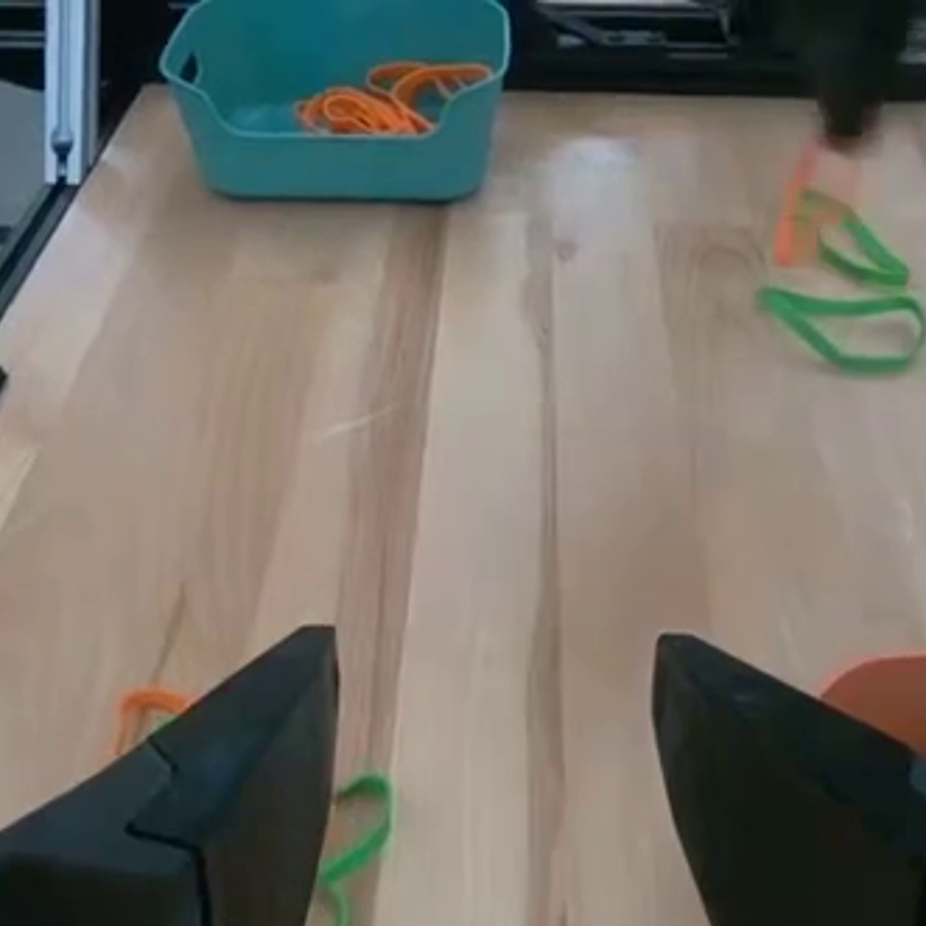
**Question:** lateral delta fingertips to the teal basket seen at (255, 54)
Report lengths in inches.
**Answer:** 3.7 inches to the left, roughly.

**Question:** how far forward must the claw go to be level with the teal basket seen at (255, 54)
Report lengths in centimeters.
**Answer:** Looks like 41.6 centimeters.

